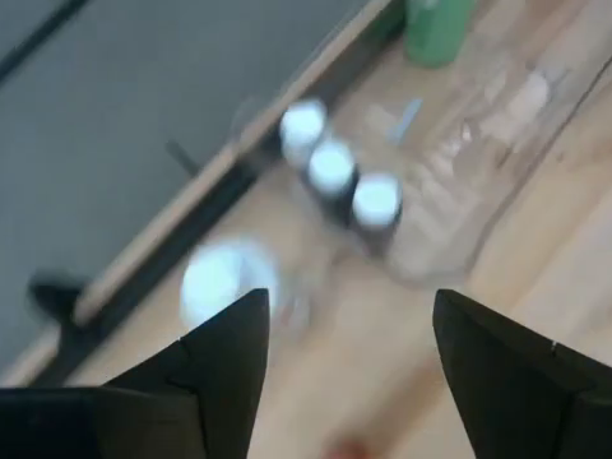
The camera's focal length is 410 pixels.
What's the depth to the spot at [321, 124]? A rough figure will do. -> 10 in
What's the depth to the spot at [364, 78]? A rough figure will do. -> 15 in
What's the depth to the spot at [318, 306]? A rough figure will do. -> 13 in
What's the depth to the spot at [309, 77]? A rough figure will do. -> 14 in
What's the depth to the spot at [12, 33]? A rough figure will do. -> 60 in
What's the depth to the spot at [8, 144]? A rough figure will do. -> 55 in
